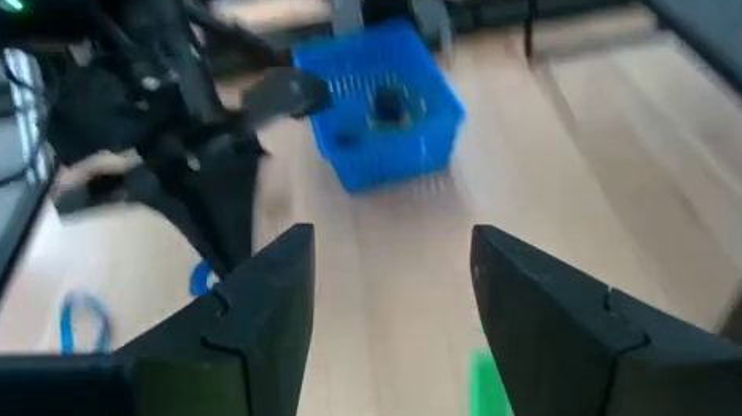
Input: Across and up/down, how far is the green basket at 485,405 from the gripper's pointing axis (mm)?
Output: Move 54 mm to the right and 142 mm down.
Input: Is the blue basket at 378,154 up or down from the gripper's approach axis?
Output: In gripper coordinates, pointing straight at the blue basket at 378,154 requires the gripper to move down.
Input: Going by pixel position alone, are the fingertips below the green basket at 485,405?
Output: No.
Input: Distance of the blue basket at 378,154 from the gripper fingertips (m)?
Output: approx 0.284 m
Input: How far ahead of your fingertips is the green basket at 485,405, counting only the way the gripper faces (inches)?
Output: The green basket at 485,405: 3.7 in.
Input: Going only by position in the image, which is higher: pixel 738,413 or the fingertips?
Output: In the image, the fingertips appear higher than pixel 738,413.
